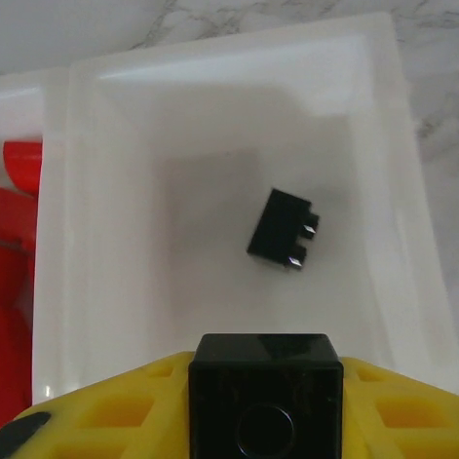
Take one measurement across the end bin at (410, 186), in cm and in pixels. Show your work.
Actual size ≈ 12.0 cm
Edges: (65, 203), (426, 203)
Apparent size = 426 - 65 = 361 px
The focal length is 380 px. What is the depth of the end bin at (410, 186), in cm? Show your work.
Depth = focal length × actual size / apparent size = 380 × 12.0 / 361 = 12.6 cm
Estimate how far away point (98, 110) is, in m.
0.14
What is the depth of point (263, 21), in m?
0.23
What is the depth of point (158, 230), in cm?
20.1
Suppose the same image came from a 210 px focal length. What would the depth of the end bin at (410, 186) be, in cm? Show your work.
Depth = focal length × actual size / apparent size = 210 × 12.0 / 361 = 7.0 cm
